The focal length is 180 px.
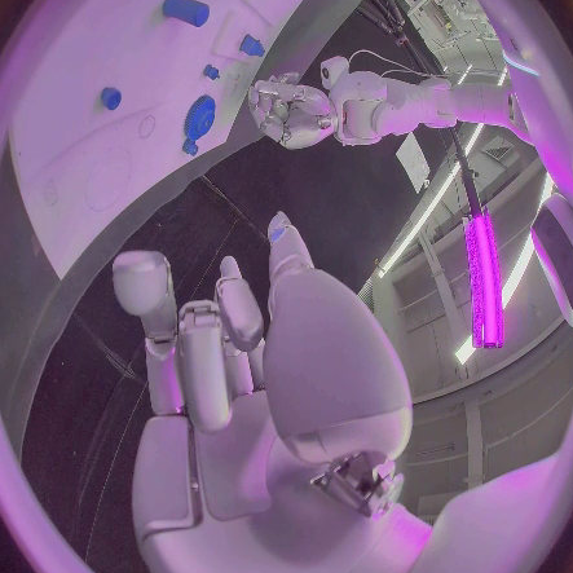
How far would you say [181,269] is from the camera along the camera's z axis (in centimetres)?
69.4

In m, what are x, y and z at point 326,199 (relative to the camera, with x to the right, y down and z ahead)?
(0.242, -0.417, 0.986)

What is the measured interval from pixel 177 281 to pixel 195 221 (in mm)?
262

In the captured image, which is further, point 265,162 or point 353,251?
point 353,251

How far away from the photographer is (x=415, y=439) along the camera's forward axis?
1428 millimetres

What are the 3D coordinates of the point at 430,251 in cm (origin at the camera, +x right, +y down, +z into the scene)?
(219.3, -42.3, 211.8)

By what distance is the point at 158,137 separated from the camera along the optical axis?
15.5cm

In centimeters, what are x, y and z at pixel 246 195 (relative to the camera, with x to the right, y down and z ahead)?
(-23.2, -42.1, 94.5)

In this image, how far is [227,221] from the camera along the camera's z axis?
0.908 m

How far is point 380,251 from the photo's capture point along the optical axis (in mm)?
1115

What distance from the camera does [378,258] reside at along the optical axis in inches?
44.40

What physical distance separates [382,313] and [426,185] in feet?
5.242

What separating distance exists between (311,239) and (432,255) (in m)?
2.282

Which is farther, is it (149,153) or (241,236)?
(241,236)

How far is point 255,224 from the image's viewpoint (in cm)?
101.0

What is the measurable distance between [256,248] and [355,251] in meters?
0.642

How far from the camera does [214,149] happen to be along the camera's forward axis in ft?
1.089

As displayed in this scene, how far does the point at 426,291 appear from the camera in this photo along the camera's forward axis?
234.5 cm

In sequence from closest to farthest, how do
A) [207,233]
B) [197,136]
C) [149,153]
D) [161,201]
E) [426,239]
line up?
1. [149,153]
2. [197,136]
3. [161,201]
4. [207,233]
5. [426,239]

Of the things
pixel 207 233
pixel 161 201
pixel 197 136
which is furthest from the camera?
pixel 207 233

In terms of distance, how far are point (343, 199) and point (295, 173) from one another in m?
0.317

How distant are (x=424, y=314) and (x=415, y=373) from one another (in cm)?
78.2

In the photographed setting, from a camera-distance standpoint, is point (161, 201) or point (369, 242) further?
point (369, 242)
